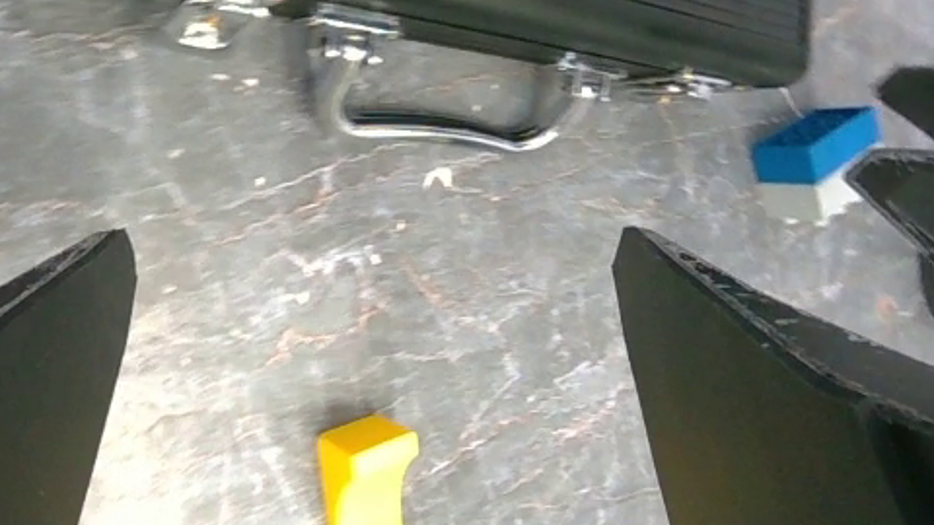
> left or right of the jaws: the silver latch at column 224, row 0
Left, judging by the image.
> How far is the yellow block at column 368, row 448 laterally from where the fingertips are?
Probably 0.3 cm left.
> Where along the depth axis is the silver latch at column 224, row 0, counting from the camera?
It's roughly 22.7 cm from the lens.
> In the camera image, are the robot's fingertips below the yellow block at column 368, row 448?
No.
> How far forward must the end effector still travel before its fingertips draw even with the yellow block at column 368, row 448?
1.9 cm forward.
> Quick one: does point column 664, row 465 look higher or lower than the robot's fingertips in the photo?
In the photo, point column 664, row 465 appears lower than the robot's fingertips.
